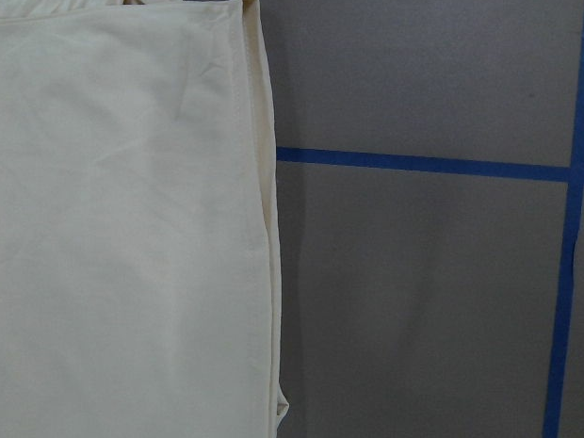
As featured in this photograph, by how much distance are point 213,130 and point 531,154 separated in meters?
0.22

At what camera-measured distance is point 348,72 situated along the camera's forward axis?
0.31m

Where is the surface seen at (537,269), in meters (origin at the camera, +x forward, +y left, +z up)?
(0.291, -0.164, -0.034)

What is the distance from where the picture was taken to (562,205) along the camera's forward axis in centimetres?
29.0

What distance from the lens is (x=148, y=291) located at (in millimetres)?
322

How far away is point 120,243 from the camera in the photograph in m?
0.32

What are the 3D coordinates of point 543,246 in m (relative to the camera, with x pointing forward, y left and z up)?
(0.291, -0.169, -0.018)

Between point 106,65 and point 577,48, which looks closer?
point 577,48

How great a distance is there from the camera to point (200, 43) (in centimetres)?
32.1

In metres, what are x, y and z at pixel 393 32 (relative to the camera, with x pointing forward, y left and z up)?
(0.306, -0.071, 0.131)

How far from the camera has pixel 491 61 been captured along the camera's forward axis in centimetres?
29.7

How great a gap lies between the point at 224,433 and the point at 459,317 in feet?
0.60

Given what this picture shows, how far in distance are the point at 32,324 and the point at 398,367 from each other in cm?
27.5

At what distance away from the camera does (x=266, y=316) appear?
30.9 cm

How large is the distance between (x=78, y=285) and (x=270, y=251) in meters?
0.15

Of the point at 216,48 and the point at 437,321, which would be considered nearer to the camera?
the point at 437,321

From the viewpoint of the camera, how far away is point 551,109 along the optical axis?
0.956 ft

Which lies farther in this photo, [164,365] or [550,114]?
[164,365]

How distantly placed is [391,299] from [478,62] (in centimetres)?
17.3

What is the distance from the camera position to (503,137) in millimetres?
295
